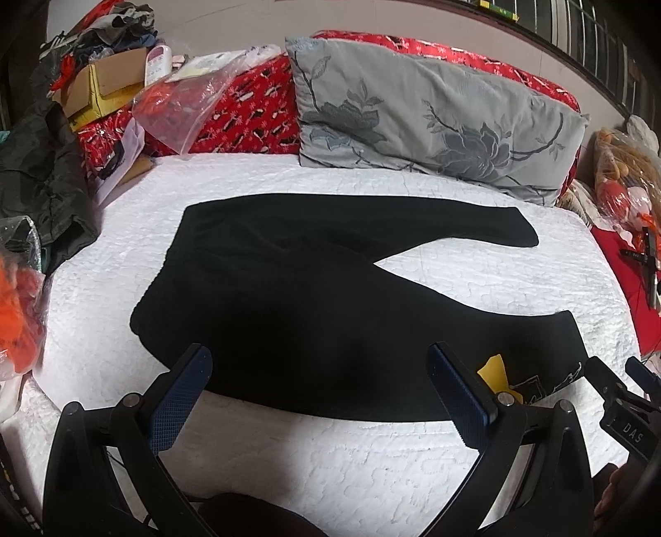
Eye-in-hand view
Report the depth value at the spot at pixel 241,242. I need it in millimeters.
approximately 281 millimeters
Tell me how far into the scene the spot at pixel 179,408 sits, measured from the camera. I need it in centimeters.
approximately 7.1 centimeters
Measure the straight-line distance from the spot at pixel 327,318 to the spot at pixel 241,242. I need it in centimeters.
approximately 13.8 centimeters
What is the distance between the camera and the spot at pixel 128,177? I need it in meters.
approximately 0.461 meters
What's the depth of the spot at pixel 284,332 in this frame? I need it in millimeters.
approximately 211 millimeters
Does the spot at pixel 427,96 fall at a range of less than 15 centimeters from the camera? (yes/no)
no
